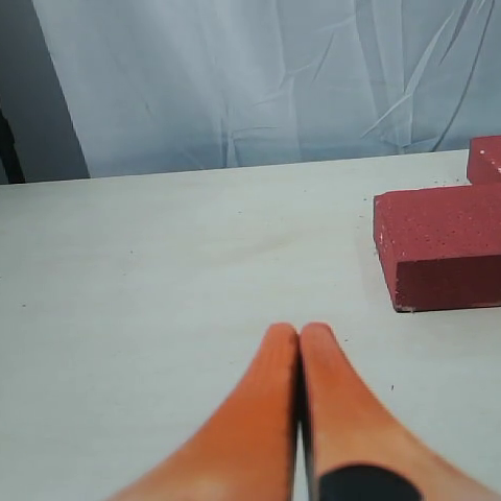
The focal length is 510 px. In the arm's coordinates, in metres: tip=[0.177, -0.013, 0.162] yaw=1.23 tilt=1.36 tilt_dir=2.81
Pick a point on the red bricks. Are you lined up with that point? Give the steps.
Red bricks: at (493, 245)
Going straight down, the gripper lands: below the picture
Gap right in the picture ≈ 0.147 m
Gap up in the picture ≈ 0.244 m
Picture right, in the arm's axes = (cos(yaw), sin(yaw)) = (cos(1.23), sin(1.23)) = (0.334, 0.942)
Picture up, in the arm's axes = (-sin(yaw), cos(yaw)) = (-0.942, 0.334)
Move = gap right · picture right + gap up · picture up = 0.147 · (0.334, 0.942) + 0.244 · (-0.942, 0.334) = (-0.181, 0.220) m
Target = tip + move = (0.177, -0.013) + (-0.181, 0.220) = (-0.004, 0.207) m
Distance to move = √((-0.181)² + 0.220²) = 0.285 m
Lined up (within 0.02 m)? 0.285 ≥ 0.02, so no
